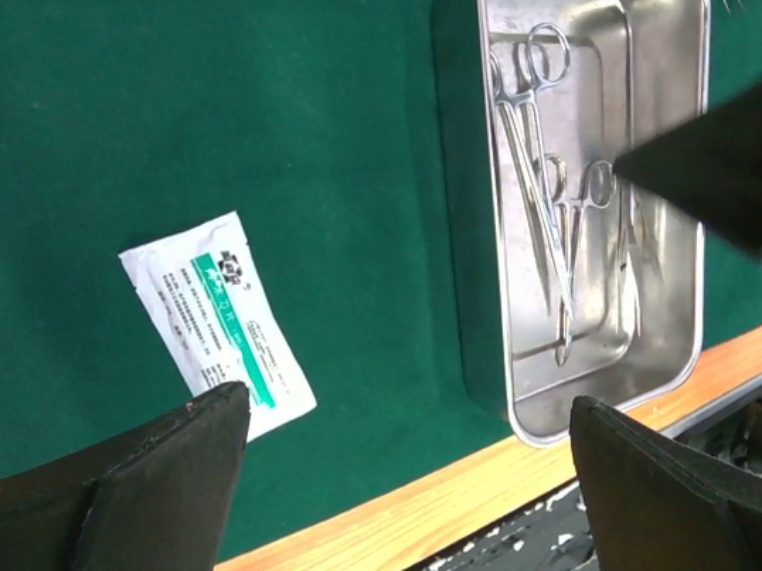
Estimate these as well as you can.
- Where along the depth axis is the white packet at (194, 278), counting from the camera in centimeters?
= 21.9
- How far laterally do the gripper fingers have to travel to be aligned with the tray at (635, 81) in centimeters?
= right 13.2
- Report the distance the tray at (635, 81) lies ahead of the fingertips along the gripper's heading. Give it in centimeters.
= 25.2
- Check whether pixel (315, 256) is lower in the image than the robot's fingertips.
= no
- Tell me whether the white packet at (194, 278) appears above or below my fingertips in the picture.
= above
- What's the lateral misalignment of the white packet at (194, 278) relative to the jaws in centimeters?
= left 8.6
